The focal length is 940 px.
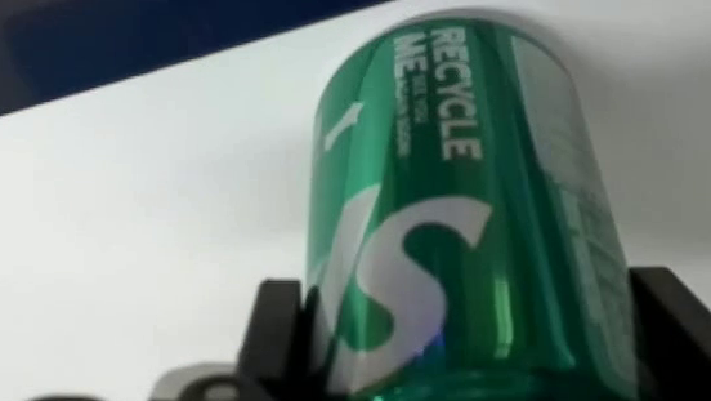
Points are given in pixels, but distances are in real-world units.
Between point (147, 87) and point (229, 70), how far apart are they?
0.019 meters

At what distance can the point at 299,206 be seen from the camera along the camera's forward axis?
0.756 ft

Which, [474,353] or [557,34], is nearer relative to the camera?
[474,353]

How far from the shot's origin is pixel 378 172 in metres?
0.161

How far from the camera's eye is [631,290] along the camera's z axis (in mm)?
159

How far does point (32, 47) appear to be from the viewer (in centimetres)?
22.0

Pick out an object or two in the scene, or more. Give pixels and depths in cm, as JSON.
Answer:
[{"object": "green can", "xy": [461, 179], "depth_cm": 15.3}]

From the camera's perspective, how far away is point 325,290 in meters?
0.152

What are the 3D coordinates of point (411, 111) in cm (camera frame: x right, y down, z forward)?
(1.0, -1.6, 16.8)

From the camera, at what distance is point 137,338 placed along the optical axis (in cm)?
26.7

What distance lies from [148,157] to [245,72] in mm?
33

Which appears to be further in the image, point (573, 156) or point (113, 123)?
point (113, 123)

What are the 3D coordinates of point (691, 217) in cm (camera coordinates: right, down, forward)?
(8.5, 0.4, 24.7)

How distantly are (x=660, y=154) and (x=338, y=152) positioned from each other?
0.093m

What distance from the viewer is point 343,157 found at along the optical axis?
0.171 meters

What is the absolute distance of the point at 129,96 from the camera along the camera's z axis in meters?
0.204

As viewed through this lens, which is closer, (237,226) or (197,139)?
(197,139)

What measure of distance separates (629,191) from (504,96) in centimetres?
7.8
